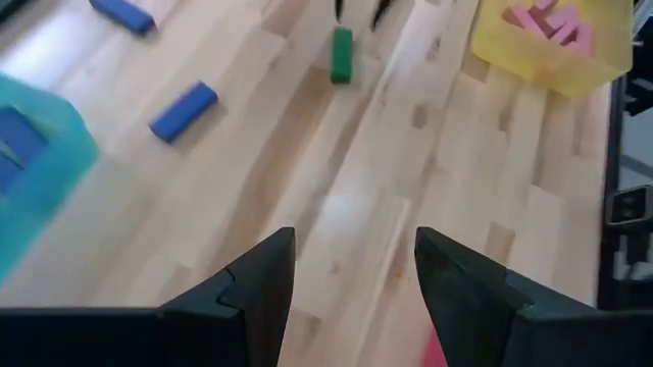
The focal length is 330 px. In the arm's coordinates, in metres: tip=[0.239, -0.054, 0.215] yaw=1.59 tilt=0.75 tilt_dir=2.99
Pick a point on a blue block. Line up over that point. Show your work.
Blue block: pixel (198, 100)
Going straight down, the gripper lands at: (302, 295)
Error right in the image ≈ -0.120 m
Error up in the image ≈ 0.196 m
Image right, in the arm's axes = (cos(yaw), sin(yaw)) = (cos(1.59), sin(1.59)) = (-0.019, 1.000)
Image up, in the arm's axes = (-sin(yaw), cos(yaw)) = (-1.000, -0.019)
Move = error right × image right + error up × image up = -0.120 × (-0.019, 1.000) + 0.196 × (-1.000, -0.019) = (-0.194, -0.124) m
New position = tip + move = (0.239, -0.054) + (-0.194, -0.124) = (0.045, -0.178) m
Distance to move = √((-0.194)² + (-0.124)²) = 0.230 m
Lined up before moving (within 0.02 m)? 0.230 ≥ 0.02, so no
